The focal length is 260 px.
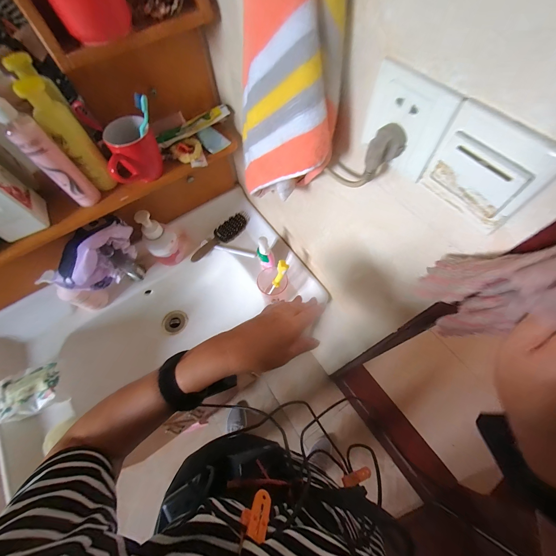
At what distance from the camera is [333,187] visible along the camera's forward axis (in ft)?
1.400

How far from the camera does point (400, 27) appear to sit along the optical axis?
217 millimetres

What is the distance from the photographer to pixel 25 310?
0.706 metres

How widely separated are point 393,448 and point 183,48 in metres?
1.586

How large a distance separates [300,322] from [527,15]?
309 mm

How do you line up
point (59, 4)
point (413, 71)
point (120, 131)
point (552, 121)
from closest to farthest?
point (552, 121)
point (413, 71)
point (59, 4)
point (120, 131)

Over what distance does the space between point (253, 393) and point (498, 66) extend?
4.553ft

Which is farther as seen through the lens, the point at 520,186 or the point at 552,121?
the point at 520,186

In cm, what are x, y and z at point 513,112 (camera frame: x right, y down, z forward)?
(16.9, -11.9, 18.6)

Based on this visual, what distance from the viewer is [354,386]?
1.339 meters

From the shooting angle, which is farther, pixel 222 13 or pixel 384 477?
pixel 384 477

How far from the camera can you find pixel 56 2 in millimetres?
323

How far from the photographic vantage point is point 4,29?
774 mm

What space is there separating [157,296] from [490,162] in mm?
819

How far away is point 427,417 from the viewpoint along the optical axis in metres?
1.318

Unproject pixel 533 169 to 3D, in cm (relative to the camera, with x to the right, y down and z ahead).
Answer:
(18.8, -8.0, 19.0)

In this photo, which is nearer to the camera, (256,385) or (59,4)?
(59,4)

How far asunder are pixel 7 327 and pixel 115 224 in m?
0.466

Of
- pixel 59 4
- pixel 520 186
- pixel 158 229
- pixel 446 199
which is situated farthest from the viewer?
pixel 158 229

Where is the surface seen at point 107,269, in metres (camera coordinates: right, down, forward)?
(-0.420, -0.020, 0.636)

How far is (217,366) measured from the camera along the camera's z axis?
0.953 ft

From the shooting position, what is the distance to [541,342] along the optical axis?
0.198 metres

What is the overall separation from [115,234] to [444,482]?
1.436m
